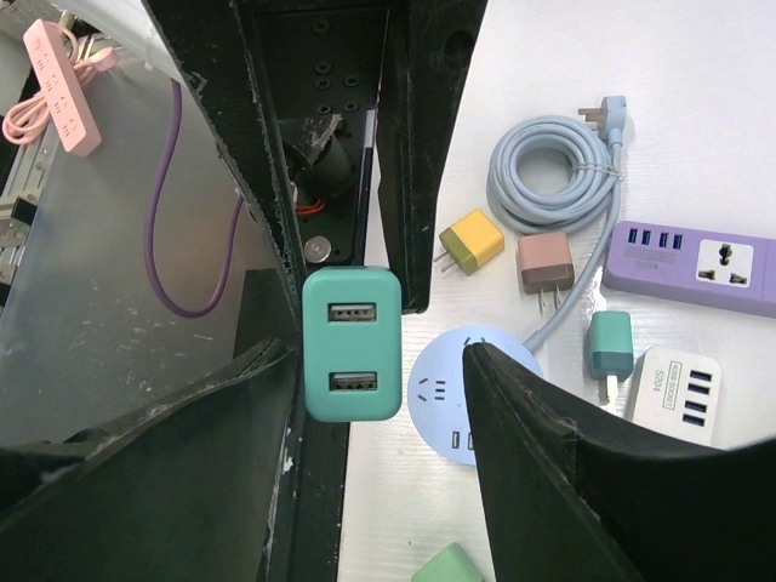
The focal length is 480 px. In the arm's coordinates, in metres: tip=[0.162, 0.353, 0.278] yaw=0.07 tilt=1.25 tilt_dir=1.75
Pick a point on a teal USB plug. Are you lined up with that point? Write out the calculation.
Teal USB plug: at (352, 303)
Where the gripper would land if lowered vertically: (376, 346)
Offset right in the picture: about 0.002 m
Offset up in the picture: about 0.005 m
Picture right, in the arm's axes = (cos(yaw), sin(yaw)) = (cos(0.07), sin(0.07)) = (0.998, 0.070)
Picture up, in the arm's axes = (-sin(yaw), cos(yaw)) = (-0.070, 0.998)
Move = offset right * picture right + offset up * picture up = 0.002 * (0.998, 0.070) + 0.005 * (-0.070, 0.998) = (0.002, 0.005) m
Target = tip + move = (0.162, 0.353) + (0.002, 0.005) = (0.164, 0.358) m
Length of the move = sqrt(0.002^2 + 0.005^2) = 0.005 m
Lined up (within 0.02 m)? 0.005 < 0.02, so yes
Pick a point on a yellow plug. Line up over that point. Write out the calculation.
Yellow plug: at (473, 241)
Where the gripper would land if lowered vertically: (376, 346)
Offset right in the picture: about 0.006 m
Offset up in the picture: about 0.149 m
Picture right, in the arm's axes = (cos(yaw), sin(yaw)) = (cos(0.07), sin(0.07)) = (0.998, 0.070)
Picture up, in the arm's axes = (-sin(yaw), cos(yaw)) = (-0.070, 0.998)
Move = offset right * picture right + offset up * picture up = 0.006 * (0.998, 0.070) + 0.149 * (-0.070, 0.998) = (-0.004, 0.149) m
Target = tip + move = (0.162, 0.353) + (-0.004, 0.149) = (0.158, 0.502) m
Length of the move = sqrt((-0.004)^2 + 0.149^2) = 0.149 m
Lined up before the move (within 0.02 m)? 0.149 >= 0.02, so no
